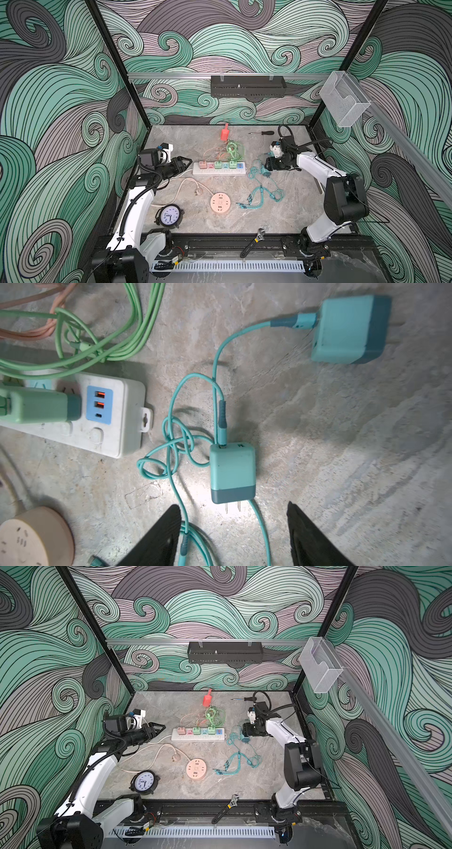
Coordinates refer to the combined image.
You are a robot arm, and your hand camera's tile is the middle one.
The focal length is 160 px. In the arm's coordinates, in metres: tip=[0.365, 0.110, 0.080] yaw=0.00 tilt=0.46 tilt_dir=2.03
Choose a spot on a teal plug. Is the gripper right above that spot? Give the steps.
Teal plug: at (232, 474)
Where the gripper would land: (241, 480)
Offset right in the picture: about -0.008 m
Offset up in the picture: about 0.006 m
Picture right, in the arm's axes = (cos(yaw), sin(yaw)) = (cos(0.00), sin(0.00)) = (1.000, 0.000)
Picture up, in the arm's axes = (-sin(yaw), cos(yaw)) = (0.000, 1.000)
Move = offset right * picture right + offset up * picture up = -0.008 * (1.000, 0.000) + 0.006 * (0.000, 1.000) = (-0.008, 0.006) m
Goal = tip + move = (0.365, 0.110) + (-0.008, 0.006) = (0.357, 0.116) m
Length of the move = sqrt((-0.008)^2 + 0.006^2) = 0.010 m
Lined up (within 0.02 m)? 0.010 < 0.02, so yes
